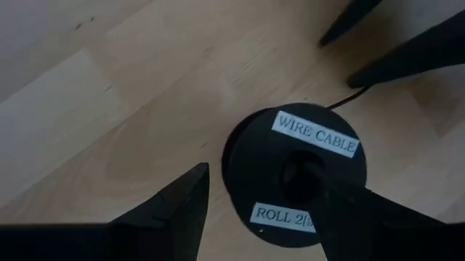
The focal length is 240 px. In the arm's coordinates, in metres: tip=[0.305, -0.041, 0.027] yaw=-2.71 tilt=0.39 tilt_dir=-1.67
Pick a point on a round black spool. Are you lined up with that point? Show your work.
Round black spool: pixel (269, 180)
Where the gripper would land: (255, 173)
Gap right in the image ≈ 0.005 m
Gap up in the image ≈ -0.002 m
Image right, in the arm's axes = (cos(yaw), sin(yaw)) = (cos(-2.71), sin(-2.71)) = (-0.908, -0.418)
Image up, in the arm's axes = (-sin(yaw), cos(yaw)) = (0.418, -0.908)
Move = gap right · image right + gap up · image up = 0.005 · (-0.908, -0.418) + (-0.002) · (0.418, -0.908) = (-0.005, 0.000) m
Target = tip + move = (0.305, -0.041) + (-0.005, 0.000) = (0.300, -0.041) m
Distance to move = √((-0.005)² + 0.000²) = 0.005 m
Lined up (within 0.02 m)? 0.005 < 0.02, so yes
